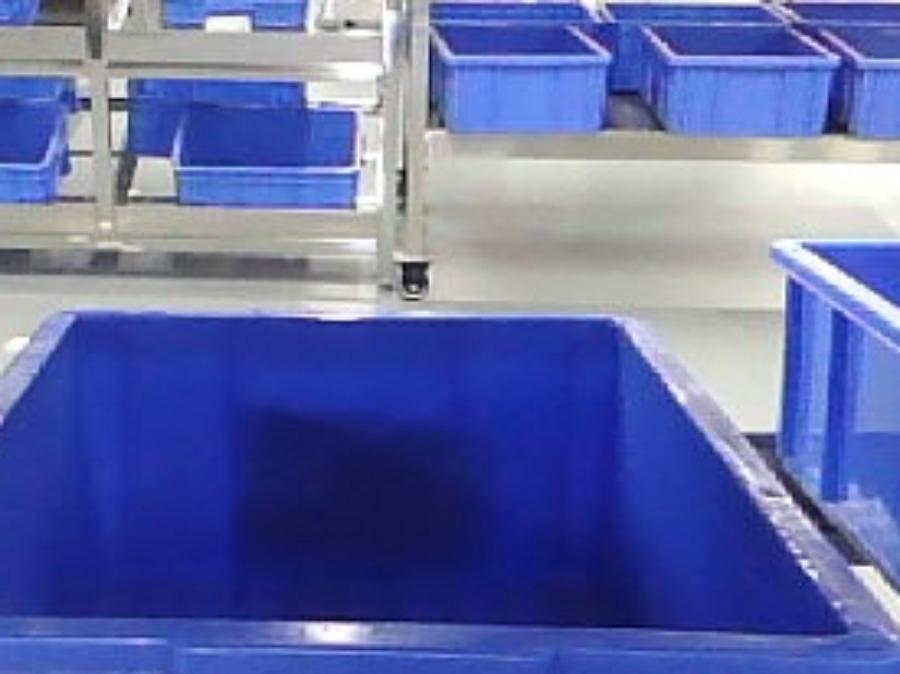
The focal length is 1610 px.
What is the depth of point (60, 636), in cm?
51.5
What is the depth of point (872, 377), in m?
1.014
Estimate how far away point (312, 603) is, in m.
0.982
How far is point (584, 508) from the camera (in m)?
0.978
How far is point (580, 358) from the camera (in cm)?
94.9
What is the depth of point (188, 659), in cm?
51.1
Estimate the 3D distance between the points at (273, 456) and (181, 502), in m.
0.064
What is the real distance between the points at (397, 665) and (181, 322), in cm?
48.5
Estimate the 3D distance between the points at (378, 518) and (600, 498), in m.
0.135
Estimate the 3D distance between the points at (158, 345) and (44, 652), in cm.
46.4
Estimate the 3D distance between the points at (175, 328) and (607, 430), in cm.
26.3
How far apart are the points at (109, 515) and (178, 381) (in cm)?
9.5
